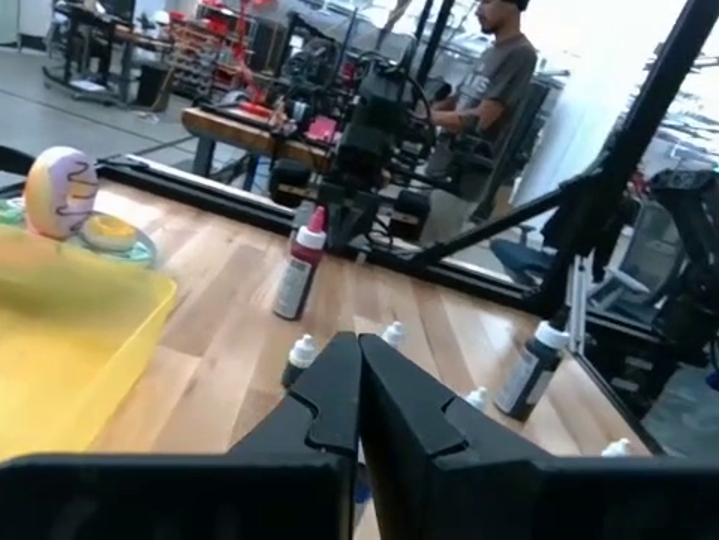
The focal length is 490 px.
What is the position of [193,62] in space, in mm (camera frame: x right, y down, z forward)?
(-981, -1229, 2797)

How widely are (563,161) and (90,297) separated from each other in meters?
3.511

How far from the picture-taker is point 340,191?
53.6 centimetres

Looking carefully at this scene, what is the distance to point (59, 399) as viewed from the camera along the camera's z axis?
268 mm

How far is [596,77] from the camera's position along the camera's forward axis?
318.3cm

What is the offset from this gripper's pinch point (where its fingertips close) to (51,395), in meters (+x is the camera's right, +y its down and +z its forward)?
(-0.182, 0.054, 0.159)

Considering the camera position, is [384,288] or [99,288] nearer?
[99,288]

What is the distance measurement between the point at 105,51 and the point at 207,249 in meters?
4.013

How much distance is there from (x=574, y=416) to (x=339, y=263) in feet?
1.015

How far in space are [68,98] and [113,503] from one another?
4378 mm

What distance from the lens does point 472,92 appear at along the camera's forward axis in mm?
2054

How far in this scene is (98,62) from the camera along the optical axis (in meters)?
3.693

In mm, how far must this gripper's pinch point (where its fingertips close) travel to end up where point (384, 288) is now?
483

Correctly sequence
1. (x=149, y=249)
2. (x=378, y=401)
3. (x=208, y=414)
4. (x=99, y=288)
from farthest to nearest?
(x=149, y=249) → (x=99, y=288) → (x=208, y=414) → (x=378, y=401)

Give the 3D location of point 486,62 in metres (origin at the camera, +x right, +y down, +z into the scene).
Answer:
(0.513, -0.849, 2.030)

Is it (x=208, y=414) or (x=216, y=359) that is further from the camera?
(x=216, y=359)

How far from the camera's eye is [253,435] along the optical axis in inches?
2.42

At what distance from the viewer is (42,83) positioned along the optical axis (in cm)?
377.1

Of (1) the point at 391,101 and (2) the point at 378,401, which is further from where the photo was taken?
(1) the point at 391,101

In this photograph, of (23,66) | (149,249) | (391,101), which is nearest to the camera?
(149,249)

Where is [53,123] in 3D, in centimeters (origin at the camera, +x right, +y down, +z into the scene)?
(-195.4, -93.4, 292.8)

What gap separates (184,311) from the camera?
398 millimetres

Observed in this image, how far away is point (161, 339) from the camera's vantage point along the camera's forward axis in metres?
0.353

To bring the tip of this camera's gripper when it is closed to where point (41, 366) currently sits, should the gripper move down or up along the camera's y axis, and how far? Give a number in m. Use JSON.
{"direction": "down", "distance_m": 0.040}

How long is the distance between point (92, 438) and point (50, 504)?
0.261 m

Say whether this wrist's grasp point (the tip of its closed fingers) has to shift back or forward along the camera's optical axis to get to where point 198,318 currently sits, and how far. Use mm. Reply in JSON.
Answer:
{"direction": "forward", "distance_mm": 286}

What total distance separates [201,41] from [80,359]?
282.8cm
